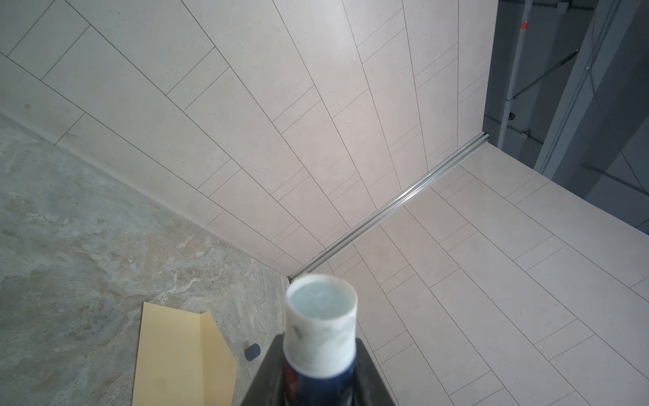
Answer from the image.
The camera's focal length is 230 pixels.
Seen from the camera, the spot at pixel 107,70 lies at a depth of 39.5 centimetres.
Seen from the camera, the spot at pixel 116,112 lies at a depth of 43.4 centimetres.
Seen from the camera, the spot at pixel 172,49 lies at a depth of 41.2 centimetres.
Seen from the camera, the spot at pixel 70,289 lies at a depth of 30.2 centimetres.
Seen from the camera, the spot at pixel 291,90 lies at a depth of 53.4 centimetres.
Seen from the camera, the spot at pixel 485,267 lies at a depth of 71.0 centimetres.
The spot at pixel 136,74 lies at roughly 41.3 centimetres from the camera.
From the spot at pixel 172,49 to the spot at pixel 70,289 it is 39.6 centimetres.
